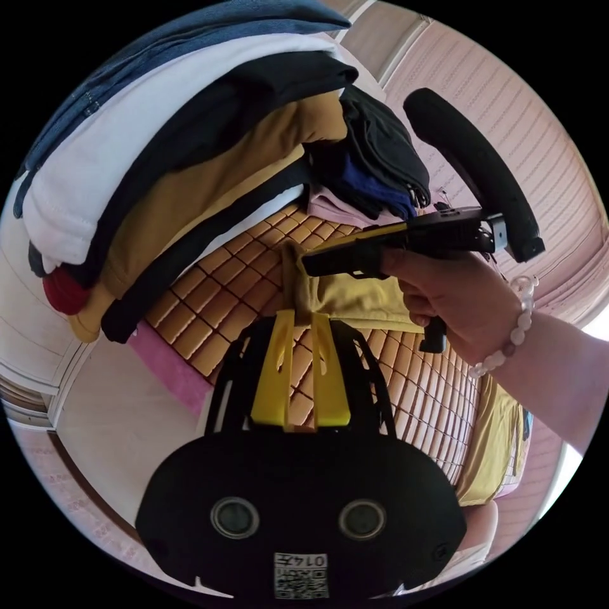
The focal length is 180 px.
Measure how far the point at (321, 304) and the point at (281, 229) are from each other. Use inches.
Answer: 6.0 inches
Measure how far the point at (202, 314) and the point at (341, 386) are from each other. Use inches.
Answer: 7.3 inches
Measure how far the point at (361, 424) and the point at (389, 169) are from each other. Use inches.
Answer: 13.4 inches
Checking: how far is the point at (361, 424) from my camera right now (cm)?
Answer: 5.9 centimetres
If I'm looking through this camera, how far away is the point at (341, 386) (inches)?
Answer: 2.9 inches
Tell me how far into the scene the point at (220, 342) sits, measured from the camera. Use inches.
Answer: 7.5 inches
